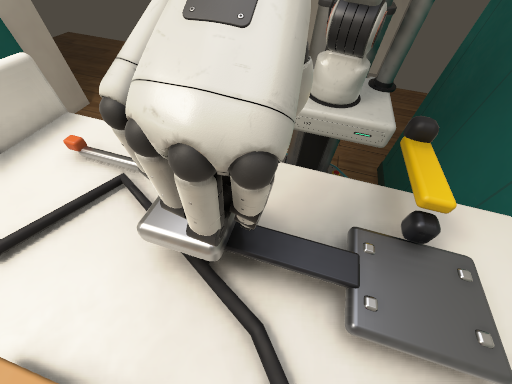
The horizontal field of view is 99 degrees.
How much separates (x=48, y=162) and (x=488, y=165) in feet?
3.764

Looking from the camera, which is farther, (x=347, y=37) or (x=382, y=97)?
(x=382, y=97)

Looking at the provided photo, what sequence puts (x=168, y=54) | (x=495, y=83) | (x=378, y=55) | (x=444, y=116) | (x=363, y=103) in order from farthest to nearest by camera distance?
(x=378, y=55)
(x=444, y=116)
(x=495, y=83)
(x=363, y=103)
(x=168, y=54)

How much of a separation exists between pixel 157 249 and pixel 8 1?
2.221 m

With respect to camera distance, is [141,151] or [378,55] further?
[378,55]

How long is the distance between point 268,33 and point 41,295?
0.328 m

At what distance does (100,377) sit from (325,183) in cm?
34.9

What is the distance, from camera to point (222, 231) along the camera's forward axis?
0.536ft

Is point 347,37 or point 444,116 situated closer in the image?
point 347,37

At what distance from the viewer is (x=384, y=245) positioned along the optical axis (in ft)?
0.838

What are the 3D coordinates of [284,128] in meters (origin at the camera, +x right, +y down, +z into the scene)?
(0.013, -0.029, 0.101)

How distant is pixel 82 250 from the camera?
0.883 ft

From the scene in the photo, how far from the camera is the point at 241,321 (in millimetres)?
218

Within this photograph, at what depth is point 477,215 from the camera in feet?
1.085

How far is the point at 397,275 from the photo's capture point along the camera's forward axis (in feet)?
0.767

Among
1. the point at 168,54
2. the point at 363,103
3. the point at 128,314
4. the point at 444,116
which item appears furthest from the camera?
the point at 444,116

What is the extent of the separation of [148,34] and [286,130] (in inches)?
3.62

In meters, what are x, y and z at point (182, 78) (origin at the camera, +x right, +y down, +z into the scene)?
(-0.033, -0.050, 0.098)

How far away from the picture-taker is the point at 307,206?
0.327 m

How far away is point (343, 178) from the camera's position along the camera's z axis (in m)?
0.367

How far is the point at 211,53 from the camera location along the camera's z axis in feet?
0.323

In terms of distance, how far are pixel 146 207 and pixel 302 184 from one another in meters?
0.232

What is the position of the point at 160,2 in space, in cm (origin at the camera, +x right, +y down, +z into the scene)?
(-5.2, -10.4, 12.0)
